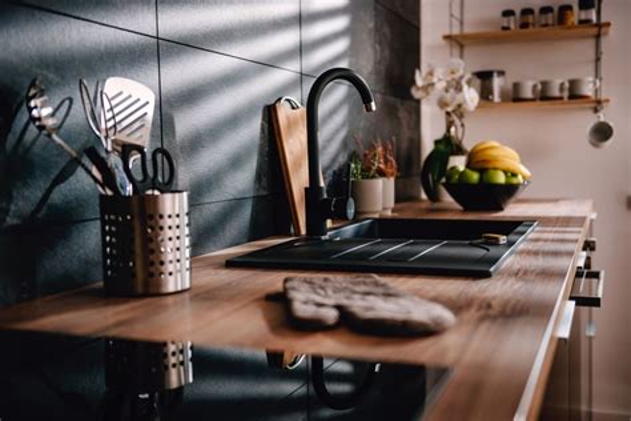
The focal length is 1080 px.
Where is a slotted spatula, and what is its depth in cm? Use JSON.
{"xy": [129, 111], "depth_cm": 190.2}
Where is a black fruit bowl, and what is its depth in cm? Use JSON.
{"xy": [483, 195], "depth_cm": 297.4}
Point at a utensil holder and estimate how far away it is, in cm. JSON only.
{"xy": [145, 244], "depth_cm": 173.3}
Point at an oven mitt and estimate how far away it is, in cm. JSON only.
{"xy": [362, 307], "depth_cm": 159.9}
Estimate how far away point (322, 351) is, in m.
1.504
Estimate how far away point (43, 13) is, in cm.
175.3
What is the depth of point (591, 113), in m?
3.875
